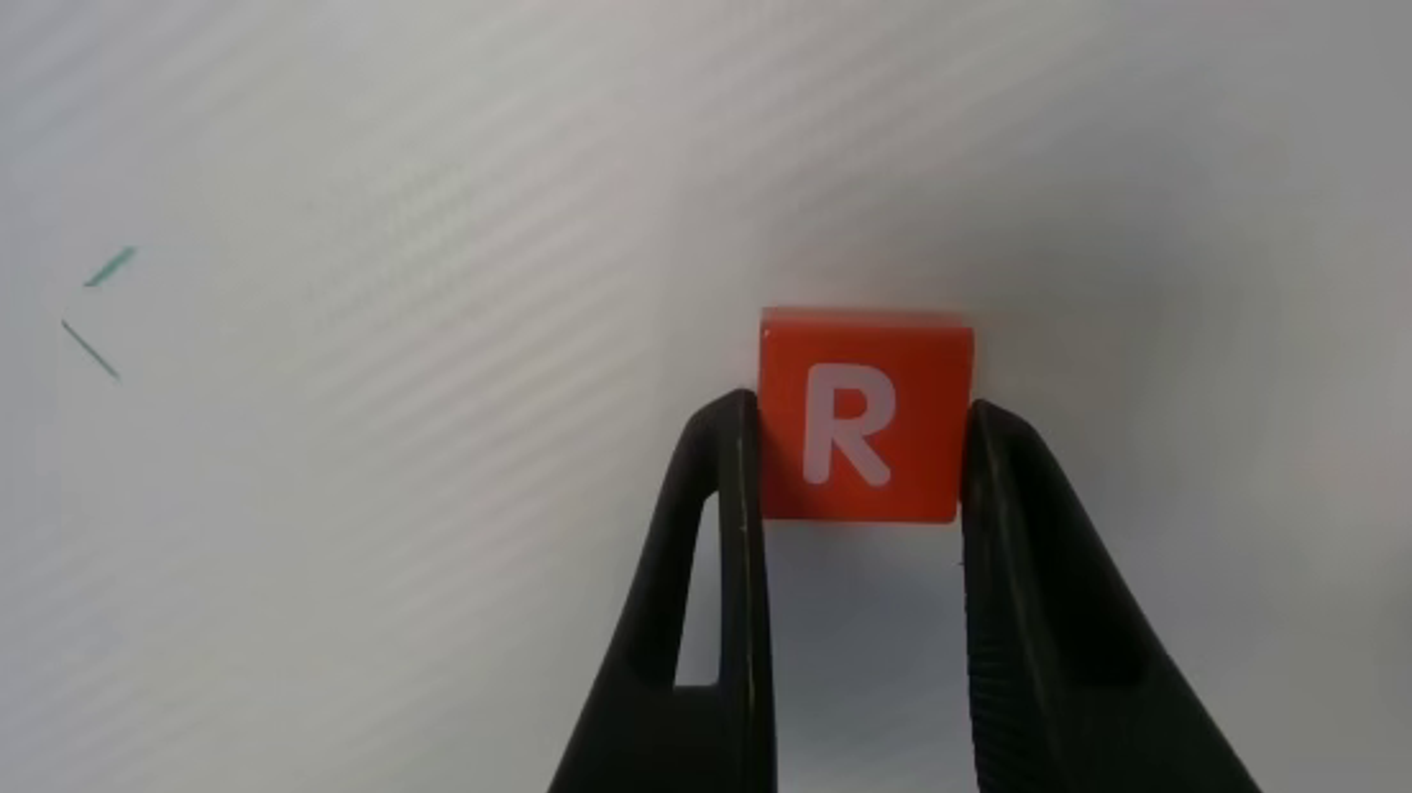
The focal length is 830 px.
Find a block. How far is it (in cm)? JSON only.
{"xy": [863, 369], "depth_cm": 11.5}
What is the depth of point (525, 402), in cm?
13.1
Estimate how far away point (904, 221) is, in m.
0.12
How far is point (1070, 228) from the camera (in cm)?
12.3
